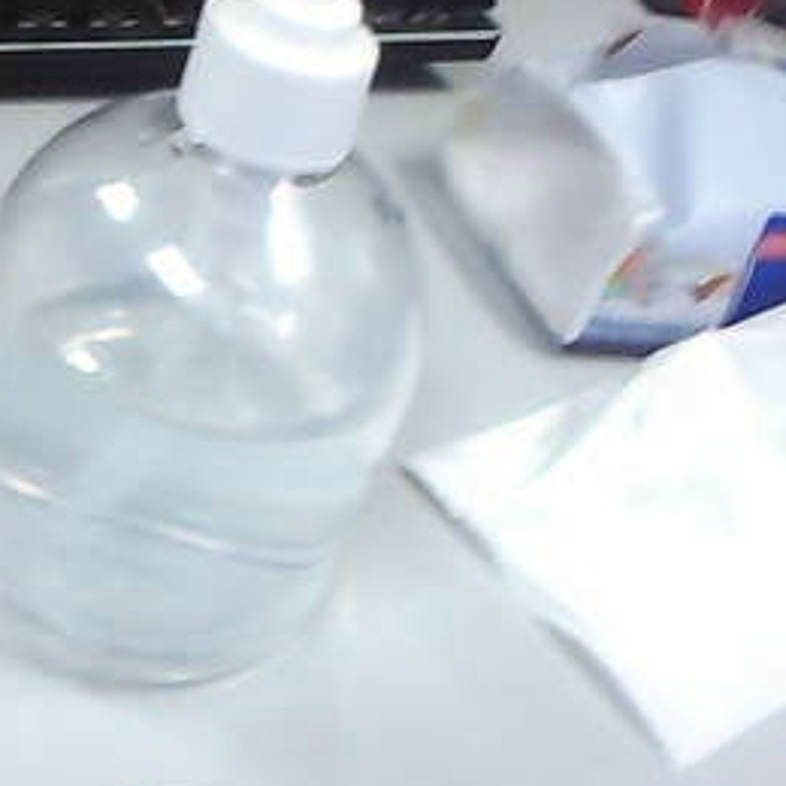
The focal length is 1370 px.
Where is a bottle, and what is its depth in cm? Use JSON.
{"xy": [194, 309], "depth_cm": 22.2}
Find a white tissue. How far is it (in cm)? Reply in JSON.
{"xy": [678, 527], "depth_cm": 35.0}
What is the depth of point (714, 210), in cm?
36.7
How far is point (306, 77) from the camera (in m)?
0.217
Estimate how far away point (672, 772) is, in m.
0.288
